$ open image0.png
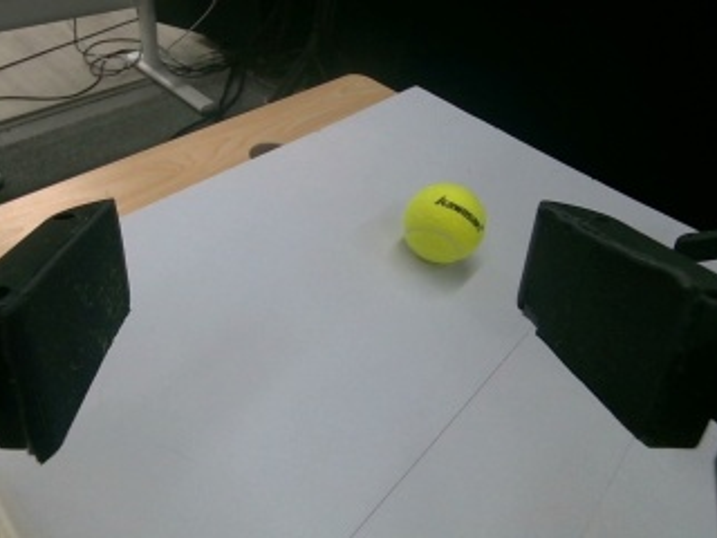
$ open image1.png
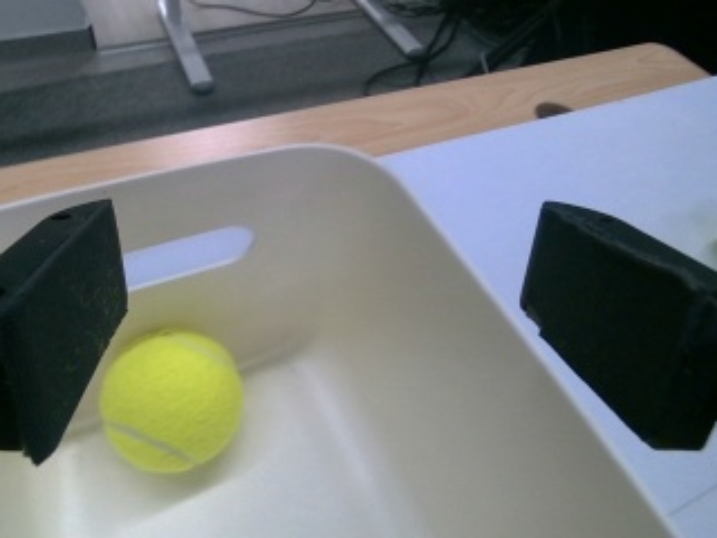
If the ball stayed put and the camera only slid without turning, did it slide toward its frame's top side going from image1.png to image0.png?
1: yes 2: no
2
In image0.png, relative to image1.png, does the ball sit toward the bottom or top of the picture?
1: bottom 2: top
2
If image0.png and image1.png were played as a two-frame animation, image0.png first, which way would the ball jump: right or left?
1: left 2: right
1
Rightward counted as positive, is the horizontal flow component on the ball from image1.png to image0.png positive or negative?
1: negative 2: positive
2
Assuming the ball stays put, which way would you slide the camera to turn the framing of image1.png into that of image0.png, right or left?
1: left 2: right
1
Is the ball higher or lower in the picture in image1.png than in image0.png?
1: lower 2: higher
1
